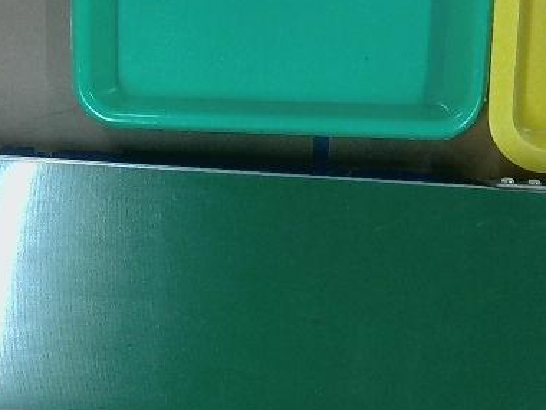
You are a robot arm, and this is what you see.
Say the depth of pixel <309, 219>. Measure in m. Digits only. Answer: 0.375
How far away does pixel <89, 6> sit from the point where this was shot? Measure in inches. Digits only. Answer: 16.3
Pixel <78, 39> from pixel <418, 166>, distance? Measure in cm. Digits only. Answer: 22.9
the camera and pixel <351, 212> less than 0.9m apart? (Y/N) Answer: Y
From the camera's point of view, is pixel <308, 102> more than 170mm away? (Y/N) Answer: Y
